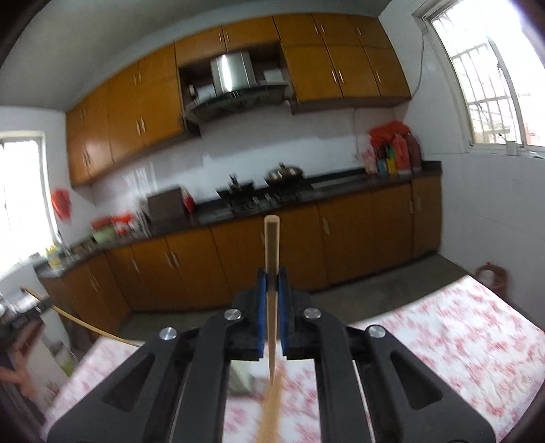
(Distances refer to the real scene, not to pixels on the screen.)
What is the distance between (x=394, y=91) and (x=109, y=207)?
10.694ft

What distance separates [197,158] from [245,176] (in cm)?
50.7

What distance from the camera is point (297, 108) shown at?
5.204ft

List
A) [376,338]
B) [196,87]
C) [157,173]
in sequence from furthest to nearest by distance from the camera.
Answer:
[157,173] > [196,87] > [376,338]

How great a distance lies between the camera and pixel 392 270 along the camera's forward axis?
158.4 cm

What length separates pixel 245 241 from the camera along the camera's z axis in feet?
4.76

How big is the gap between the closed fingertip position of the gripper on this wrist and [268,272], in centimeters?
2.1

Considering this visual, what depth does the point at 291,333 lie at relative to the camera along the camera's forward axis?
7.2 centimetres

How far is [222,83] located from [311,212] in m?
1.26

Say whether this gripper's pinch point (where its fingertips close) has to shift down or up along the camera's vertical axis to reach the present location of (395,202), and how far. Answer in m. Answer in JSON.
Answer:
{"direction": "up", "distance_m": 0.189}

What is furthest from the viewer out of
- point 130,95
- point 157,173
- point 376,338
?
point 157,173

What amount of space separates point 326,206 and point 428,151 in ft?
3.82

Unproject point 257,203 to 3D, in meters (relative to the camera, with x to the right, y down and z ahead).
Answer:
(-0.102, -0.135, 1.530)

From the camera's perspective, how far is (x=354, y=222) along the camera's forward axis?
1.42 m

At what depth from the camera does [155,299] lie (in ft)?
5.19

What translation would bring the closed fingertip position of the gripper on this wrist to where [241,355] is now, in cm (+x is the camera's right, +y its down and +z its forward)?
(-1.2, 1.3, -6.4)

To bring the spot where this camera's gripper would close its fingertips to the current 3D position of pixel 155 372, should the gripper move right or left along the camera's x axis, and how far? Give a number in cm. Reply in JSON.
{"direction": "left", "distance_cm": 3.8}

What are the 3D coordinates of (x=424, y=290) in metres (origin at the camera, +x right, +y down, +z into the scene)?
(1.134, 0.506, 1.183)

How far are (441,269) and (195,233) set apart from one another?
6.653ft

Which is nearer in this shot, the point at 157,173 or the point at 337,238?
the point at 337,238

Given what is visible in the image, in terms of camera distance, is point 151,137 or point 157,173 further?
point 157,173

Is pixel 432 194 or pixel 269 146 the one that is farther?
pixel 269 146

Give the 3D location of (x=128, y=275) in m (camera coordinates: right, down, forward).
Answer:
(-1.290, 0.478, 1.523)

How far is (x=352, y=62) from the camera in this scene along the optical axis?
130.2 centimetres

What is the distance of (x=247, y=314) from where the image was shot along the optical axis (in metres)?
0.08

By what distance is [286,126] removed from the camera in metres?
1.80

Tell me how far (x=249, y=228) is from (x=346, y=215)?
2.257ft
